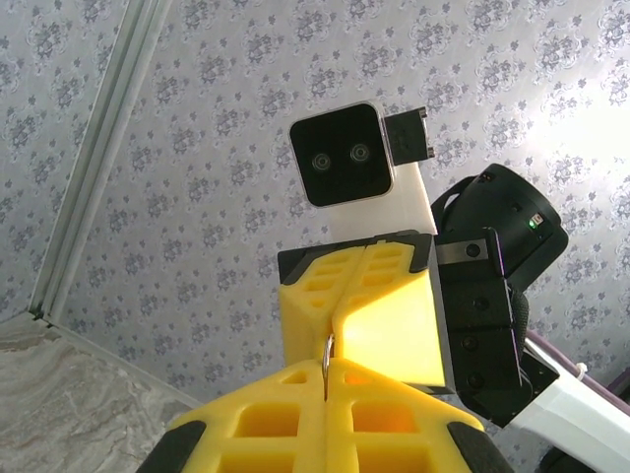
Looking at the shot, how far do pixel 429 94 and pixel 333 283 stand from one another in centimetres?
55.7

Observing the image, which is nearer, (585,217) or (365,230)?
(365,230)

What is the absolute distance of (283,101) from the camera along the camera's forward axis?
634 mm

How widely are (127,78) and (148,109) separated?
0.186 ft

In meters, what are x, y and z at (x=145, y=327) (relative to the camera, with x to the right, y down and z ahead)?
(-0.352, 0.182, 0.774)

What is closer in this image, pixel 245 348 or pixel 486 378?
pixel 486 378

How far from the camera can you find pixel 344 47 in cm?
60.2

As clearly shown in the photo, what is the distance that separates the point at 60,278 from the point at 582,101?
0.966 metres

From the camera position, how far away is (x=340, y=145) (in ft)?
0.566

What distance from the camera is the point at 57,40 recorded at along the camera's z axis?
0.513 metres

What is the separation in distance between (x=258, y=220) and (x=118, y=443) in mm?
414

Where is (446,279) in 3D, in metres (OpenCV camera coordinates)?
(0.057, 0.019, 0.173)

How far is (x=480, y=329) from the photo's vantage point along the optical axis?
160 mm

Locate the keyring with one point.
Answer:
(327,356)

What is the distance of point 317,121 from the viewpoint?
0.171 m

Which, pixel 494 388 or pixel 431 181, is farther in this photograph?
pixel 431 181

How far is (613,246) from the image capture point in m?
0.624

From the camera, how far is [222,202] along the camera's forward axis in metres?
0.690
